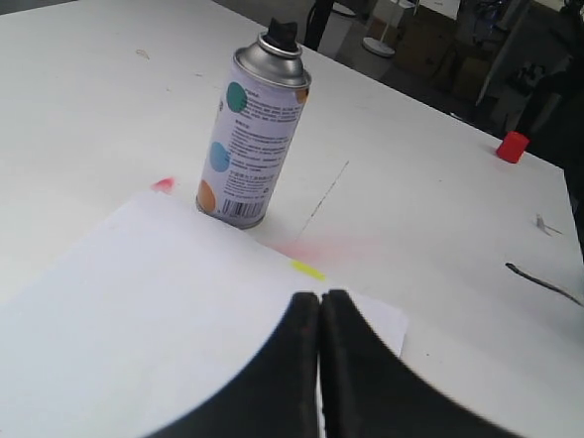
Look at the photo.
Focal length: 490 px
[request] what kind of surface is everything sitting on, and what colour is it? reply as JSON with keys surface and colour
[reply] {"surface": "table", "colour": "white"}
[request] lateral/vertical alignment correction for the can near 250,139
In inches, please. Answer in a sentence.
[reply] Before approaching the can near 250,139, the arm must first move 1.9 inches left and 0.0 inches up.
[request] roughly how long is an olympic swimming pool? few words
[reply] 50 metres
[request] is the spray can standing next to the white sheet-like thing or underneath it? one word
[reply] Next
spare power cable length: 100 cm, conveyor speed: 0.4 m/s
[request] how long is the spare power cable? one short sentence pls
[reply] The spare power cable is 100 cm long.
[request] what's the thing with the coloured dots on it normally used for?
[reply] spraying its contents, such as paint
